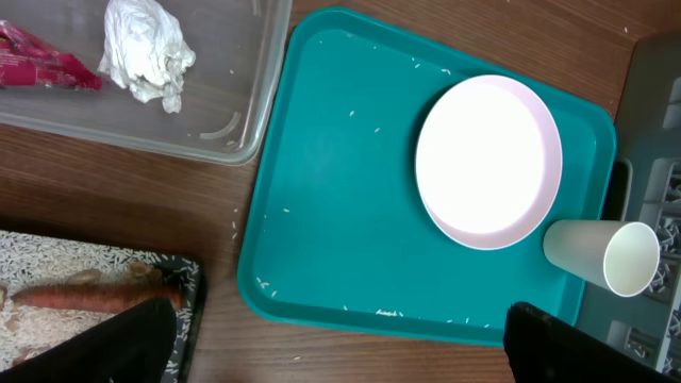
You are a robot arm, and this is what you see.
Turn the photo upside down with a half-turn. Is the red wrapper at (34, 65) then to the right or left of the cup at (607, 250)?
right
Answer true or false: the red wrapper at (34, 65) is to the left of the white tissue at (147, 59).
true
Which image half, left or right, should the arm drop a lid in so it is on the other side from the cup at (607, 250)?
left
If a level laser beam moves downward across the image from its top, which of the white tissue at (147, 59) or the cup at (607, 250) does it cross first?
the white tissue
